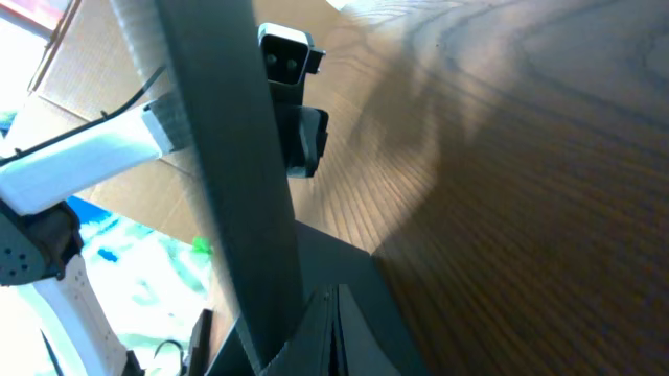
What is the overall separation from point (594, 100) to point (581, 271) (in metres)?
0.096

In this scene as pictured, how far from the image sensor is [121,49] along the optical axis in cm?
84.6

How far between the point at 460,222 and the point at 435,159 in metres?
0.072

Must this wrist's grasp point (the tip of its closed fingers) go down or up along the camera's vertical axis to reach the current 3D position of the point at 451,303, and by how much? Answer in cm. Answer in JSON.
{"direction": "down", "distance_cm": 3.9}

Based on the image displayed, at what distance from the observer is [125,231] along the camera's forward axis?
3.469ft

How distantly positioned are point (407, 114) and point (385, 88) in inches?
3.69

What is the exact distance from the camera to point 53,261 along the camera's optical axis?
1.252 ft

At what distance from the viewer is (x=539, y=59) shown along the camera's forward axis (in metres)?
0.230

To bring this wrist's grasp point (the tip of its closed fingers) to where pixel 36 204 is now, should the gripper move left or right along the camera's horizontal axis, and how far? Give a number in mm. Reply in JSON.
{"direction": "left", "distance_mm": 310}

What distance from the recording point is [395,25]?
0.498m

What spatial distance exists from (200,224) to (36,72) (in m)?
0.565

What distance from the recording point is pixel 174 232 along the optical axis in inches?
42.03

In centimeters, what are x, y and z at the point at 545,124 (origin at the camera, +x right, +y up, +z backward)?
(13.1, 3.8, -20.6)

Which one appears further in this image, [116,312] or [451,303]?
[116,312]

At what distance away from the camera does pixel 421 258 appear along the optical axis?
0.825 ft

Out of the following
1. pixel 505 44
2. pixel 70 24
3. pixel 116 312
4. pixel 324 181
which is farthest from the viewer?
pixel 116 312

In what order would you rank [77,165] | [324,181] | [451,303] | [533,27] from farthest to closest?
[324,181] → [77,165] → [533,27] → [451,303]

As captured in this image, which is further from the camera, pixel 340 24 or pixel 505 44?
pixel 340 24

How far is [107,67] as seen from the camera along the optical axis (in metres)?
0.855

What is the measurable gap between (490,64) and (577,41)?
0.069 m

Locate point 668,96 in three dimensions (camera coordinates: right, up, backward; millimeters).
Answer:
(155, 41, -155)

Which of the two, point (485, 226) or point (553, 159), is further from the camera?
point (485, 226)

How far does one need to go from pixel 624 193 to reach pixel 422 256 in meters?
0.128

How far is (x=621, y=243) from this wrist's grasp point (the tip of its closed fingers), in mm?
138

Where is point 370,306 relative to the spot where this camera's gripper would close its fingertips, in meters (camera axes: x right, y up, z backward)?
(0.028, -0.052, -0.150)

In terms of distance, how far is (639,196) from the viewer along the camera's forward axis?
148 mm

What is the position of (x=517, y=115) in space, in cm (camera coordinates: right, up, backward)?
(12.6, 4.8, -22.8)
